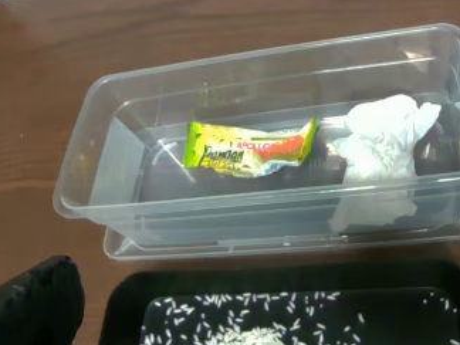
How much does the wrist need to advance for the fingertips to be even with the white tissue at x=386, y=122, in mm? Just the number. 281
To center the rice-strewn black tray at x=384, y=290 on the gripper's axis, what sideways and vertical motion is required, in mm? right by 76 / down by 200
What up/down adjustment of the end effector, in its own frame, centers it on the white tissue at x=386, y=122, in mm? down by 106
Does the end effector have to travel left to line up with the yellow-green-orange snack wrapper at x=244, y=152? yes
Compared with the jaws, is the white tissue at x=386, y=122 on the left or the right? right
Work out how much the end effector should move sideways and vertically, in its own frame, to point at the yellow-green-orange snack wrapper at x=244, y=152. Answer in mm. left by 36 / down by 144
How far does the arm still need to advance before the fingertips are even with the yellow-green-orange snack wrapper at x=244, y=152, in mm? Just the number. 294
